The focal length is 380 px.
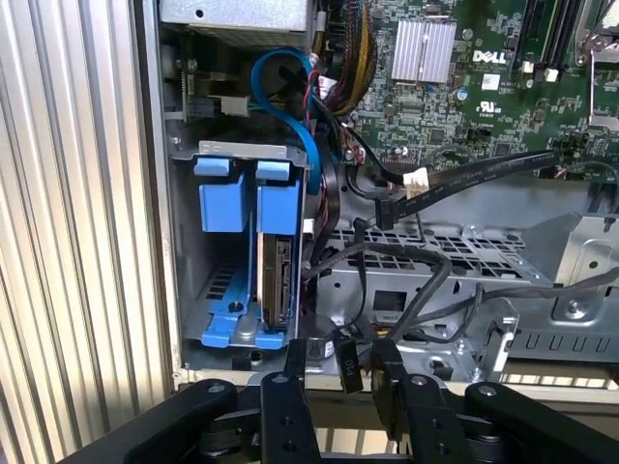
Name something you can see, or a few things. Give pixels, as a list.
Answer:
- black disk wire connector (348,365)
- blue cable (256,79)

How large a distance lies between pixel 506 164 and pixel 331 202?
0.178 metres

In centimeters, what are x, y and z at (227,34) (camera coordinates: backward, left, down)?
(-18.1, 3.9, -9.7)

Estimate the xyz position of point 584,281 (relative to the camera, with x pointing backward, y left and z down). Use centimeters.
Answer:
(-24.2, -17.6, 2.9)

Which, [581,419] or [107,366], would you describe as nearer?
[581,419]

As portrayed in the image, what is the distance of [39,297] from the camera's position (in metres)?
0.396

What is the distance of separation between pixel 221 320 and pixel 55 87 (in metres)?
0.253

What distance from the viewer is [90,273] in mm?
386

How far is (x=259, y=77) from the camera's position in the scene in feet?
0.794

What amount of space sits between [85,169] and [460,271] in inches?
13.28

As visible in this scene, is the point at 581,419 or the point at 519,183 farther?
the point at 519,183

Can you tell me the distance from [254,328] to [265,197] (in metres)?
0.093

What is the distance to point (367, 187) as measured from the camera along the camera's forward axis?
1.113 feet

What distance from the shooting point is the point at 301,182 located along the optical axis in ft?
0.663

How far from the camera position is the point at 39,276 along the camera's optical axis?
389mm

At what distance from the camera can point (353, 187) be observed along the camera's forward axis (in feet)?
1.095

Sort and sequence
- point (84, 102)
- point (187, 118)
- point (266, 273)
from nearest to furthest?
1. point (187, 118)
2. point (266, 273)
3. point (84, 102)

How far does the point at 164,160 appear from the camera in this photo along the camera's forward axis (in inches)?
7.28
